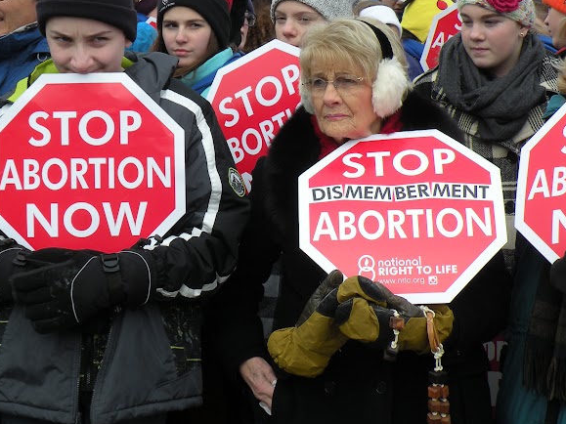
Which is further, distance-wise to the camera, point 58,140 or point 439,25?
point 439,25

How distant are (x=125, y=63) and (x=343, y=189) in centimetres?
89

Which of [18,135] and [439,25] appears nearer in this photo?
[18,135]

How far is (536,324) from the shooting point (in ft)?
9.05

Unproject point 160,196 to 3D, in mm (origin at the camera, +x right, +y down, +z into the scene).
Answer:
(-377, -47, 2948)

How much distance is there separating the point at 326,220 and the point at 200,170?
18.2 inches

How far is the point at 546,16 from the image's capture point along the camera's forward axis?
6809 mm

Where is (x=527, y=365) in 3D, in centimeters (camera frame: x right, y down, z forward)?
(71, 45, 280)

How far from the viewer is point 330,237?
2781 millimetres

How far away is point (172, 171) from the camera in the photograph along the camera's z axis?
295 centimetres

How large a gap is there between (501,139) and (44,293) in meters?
1.85

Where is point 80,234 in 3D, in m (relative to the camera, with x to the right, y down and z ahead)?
(-0.62, 0.07, 2.92)

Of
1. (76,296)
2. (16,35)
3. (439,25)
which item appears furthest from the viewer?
(439,25)

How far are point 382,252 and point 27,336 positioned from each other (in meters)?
1.07

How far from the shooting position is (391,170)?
2.85 meters

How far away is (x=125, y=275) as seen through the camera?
107 inches

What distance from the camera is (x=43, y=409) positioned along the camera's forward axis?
277 cm

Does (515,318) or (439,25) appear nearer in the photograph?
(515,318)

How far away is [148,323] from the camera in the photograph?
2859 mm

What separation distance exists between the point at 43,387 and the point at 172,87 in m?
1.02

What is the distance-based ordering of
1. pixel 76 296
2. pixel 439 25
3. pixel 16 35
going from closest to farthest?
1. pixel 76 296
2. pixel 16 35
3. pixel 439 25

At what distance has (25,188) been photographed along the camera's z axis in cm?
292

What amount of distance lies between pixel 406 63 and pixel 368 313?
3.35 feet
